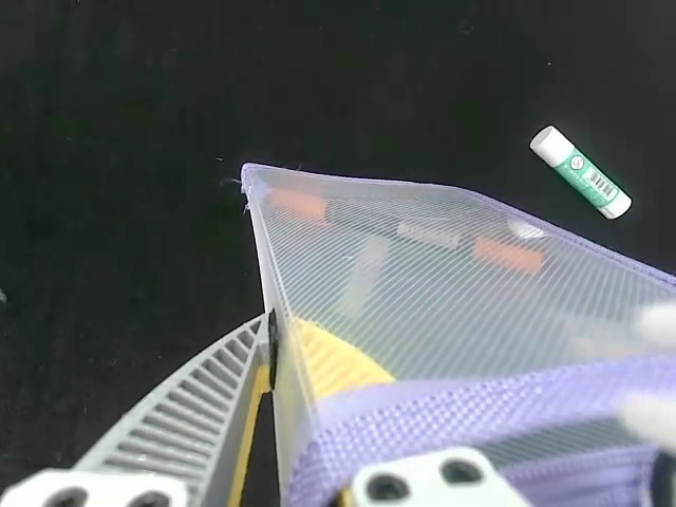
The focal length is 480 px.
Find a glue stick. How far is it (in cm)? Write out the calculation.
Location: (552, 147)
Edge pixels: (537, 133), (623, 211)
Size in the image = √((623 - 537)² + (211 - 133)²) = 116 px
Real size ≈ 8.6 cm
Depth = focal length · real size / size in the image = 480 · 8.6 / 116 = 35.6 cm
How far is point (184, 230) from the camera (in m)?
0.294
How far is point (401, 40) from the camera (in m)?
0.329
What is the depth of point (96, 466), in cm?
7.9
